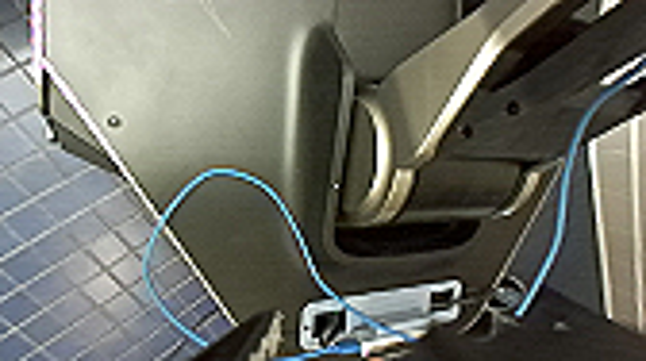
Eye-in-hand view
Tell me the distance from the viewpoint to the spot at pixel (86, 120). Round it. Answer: ~25 cm.
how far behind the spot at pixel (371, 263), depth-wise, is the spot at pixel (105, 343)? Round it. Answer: ~27 cm.
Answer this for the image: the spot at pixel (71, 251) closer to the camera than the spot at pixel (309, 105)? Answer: No.
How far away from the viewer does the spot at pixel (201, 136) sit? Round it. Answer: ~28 cm.
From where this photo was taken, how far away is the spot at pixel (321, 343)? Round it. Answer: ~35 cm.
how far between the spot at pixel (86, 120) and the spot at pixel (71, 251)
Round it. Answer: ~41 cm.
